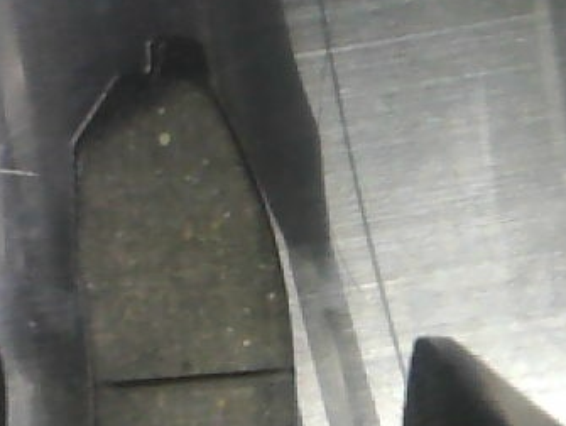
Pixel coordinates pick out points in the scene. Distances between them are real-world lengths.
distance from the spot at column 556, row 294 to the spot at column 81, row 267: 92 millimeters
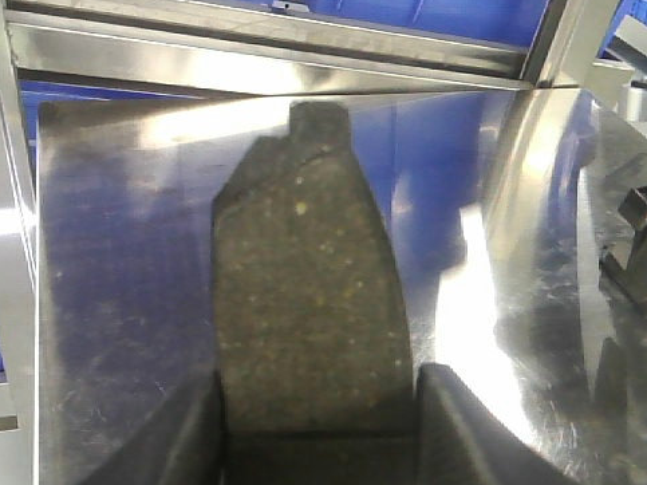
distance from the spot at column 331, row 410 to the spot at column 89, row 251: 382 millimeters
